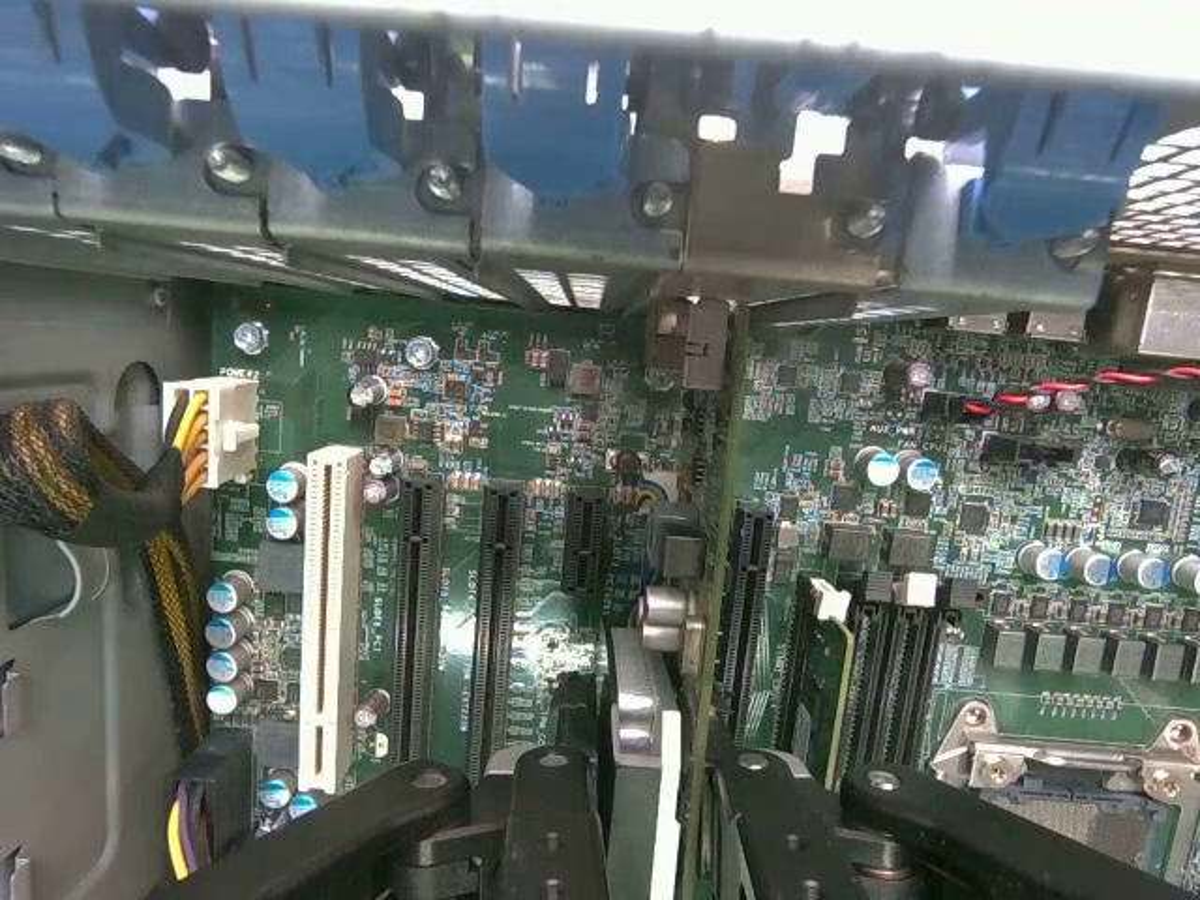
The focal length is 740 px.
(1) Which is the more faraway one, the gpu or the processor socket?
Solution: The processor socket is more distant.
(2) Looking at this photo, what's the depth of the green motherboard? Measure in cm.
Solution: It's 18.5 centimetres away.
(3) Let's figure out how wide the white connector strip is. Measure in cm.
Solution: Around 1.4 centimetres, I'd say.
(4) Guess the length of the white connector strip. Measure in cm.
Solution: It's about 8.7 centimetres long.
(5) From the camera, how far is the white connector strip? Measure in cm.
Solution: It's 17.9 centimetres away.
